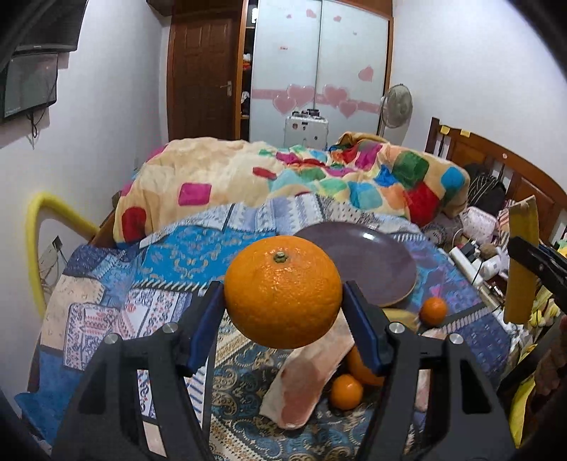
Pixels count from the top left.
Prompt: Can you tell me whether the spot at column 108, row 228 or the purple plate located at column 368, row 265 is closer to the camera?
A. the purple plate located at column 368, row 265
B. the spot at column 108, row 228
Response: A

Prompt: Can you tell me whether the colourful crumpled quilt located at column 318, row 177 or the spot at column 337, row 125 is closer to the camera?
A. the spot at column 337, row 125
B. the colourful crumpled quilt located at column 318, row 177
Response: B

Prompt: Can you tell me whether the pink cloth located at column 311, row 375 or the spot at column 147, row 233 is closer to the camera?
A. the pink cloth located at column 311, row 375
B. the spot at column 147, row 233
Response: A

Prompt: Can you tell me whether the spot at column 280, row 143 or the spot at column 112, row 137 is closer to the camera?
A. the spot at column 280, row 143
B. the spot at column 112, row 137
Response: B

Prompt: Can you tell me whether the spot at column 267, row 291 or the spot at column 140, row 108 is closer to the camera?
A. the spot at column 140, row 108
B. the spot at column 267, row 291
Response: B

Prompt: how far apart the colourful crumpled quilt located at column 318, row 177 and the purple plate located at column 368, row 265
A. 0.840 m
B. 0.478 m
Response: B

Prompt: Estimate, in the real 3D scene, the distance from the spot at column 147, row 233 to the pink cloth located at column 311, row 375.
A. 1.791 m
B. 0.592 m
C. 0.340 m
D. 1.030 m
Response: B

Prompt: How long would a straight line from the spot at column 112, row 137 to the spot at column 140, row 108 be?
A. 2.622 m
B. 5.348 m
C. 1.286 m
D. 0.631 m
Response: D

